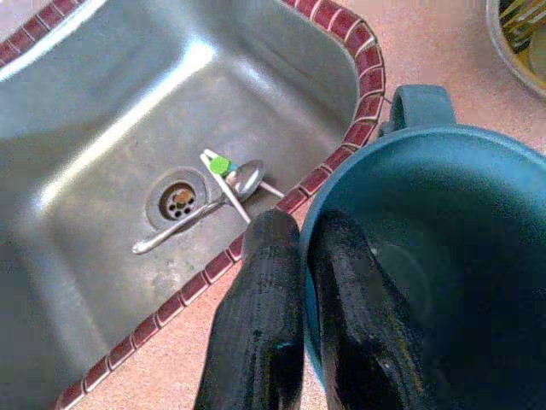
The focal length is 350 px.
the point at (304,192) z distance from camera ... 20.0 centimetres
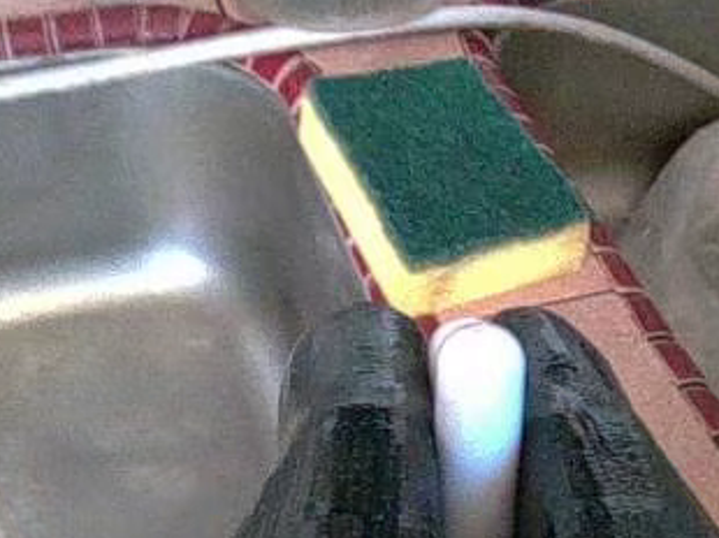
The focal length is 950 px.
the point at (404,404) z distance from camera ... 7.7 centimetres
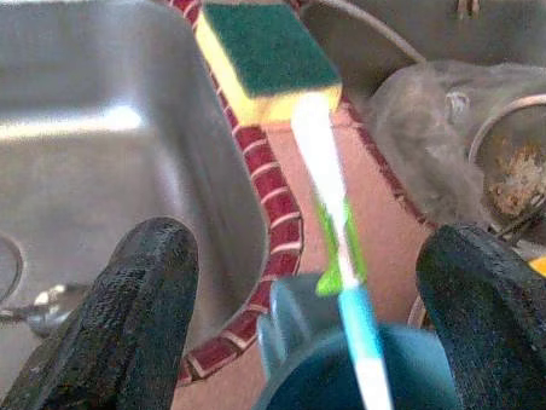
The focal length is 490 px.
the toothbrush at (349,299) z distance from camera ... 11.9 centimetres
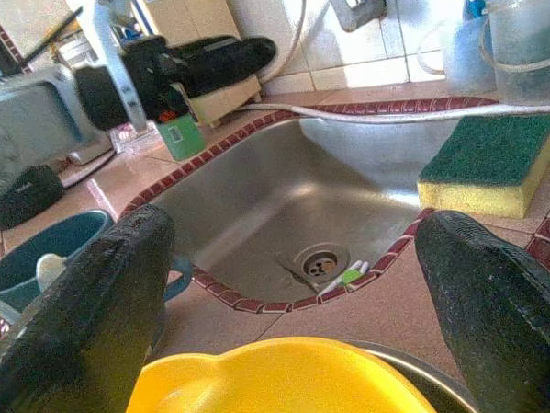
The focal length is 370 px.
the bowl at (280,384) z distance from camera ... 14.0 centimetres
